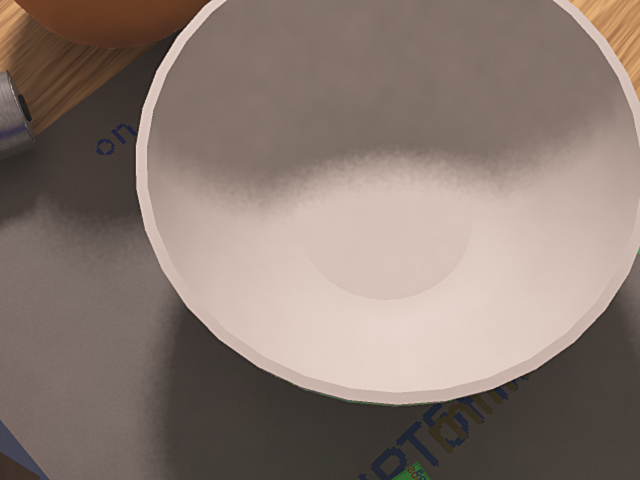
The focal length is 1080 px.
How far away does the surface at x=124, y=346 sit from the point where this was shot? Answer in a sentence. In this image, the depth of the surface at x=124, y=346 is roughly 326mm.
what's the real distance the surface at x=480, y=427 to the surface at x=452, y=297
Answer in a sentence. The direct distance between the surface at x=480, y=427 and the surface at x=452, y=297 works out to 40mm.
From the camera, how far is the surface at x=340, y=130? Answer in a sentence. From where the picture was taken, the surface at x=340, y=130 is about 347mm away.
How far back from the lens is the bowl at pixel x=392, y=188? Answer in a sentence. The distance from the camera to the bowl at pixel x=392, y=188 comes out to 340mm.
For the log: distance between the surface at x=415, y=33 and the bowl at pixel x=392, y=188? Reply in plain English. Straight-line distance, the surface at x=415, y=33 to the bowl at pixel x=392, y=188: 49mm.
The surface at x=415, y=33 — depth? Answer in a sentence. In camera coordinates, the surface at x=415, y=33 has a depth of 340mm.
